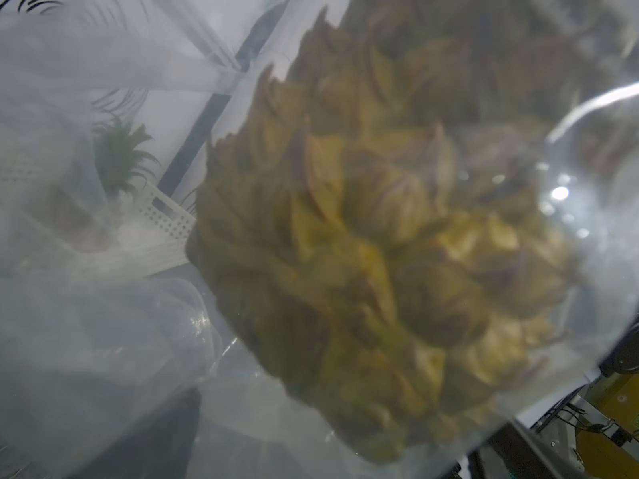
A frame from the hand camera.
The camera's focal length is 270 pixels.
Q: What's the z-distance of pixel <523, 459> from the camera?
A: 0.061 m
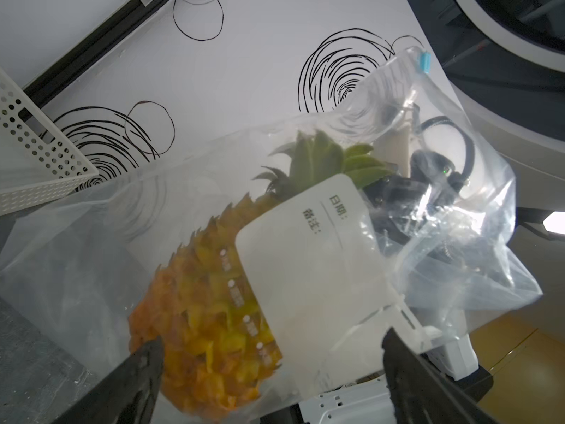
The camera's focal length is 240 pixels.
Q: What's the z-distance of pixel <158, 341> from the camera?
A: 0.090 m
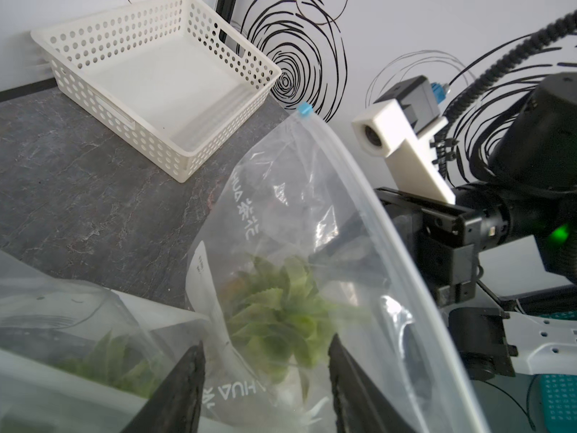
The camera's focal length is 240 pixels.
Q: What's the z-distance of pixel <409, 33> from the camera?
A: 0.485 m
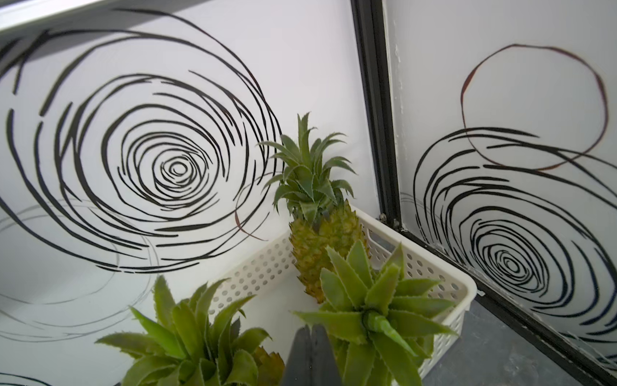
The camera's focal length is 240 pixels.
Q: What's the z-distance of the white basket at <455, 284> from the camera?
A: 0.260 m
